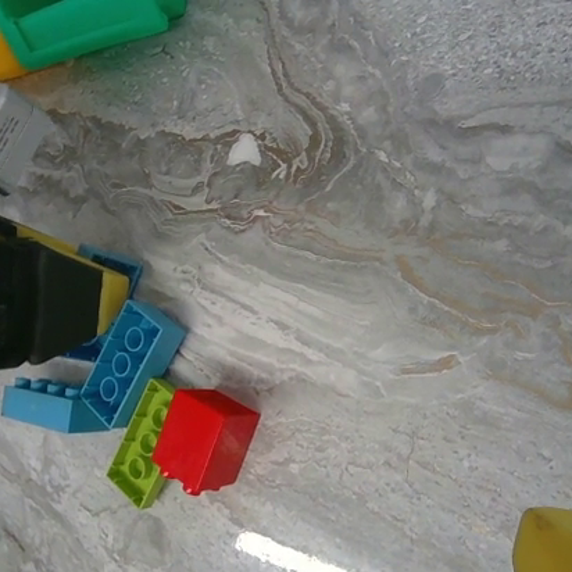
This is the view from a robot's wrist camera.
Prompt: If you covered the left half of this photo with your hand, would most of the green container located at <45, 34> still be visible? Format: JSON
Response: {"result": "no"}

Prompt: Were the green container located at <45, 34> exchanged with an item placed at the very middle of the picture, in which direction, left or right, would the green container located at <45, 34> be carried? Format: JSON
Response: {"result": "right"}

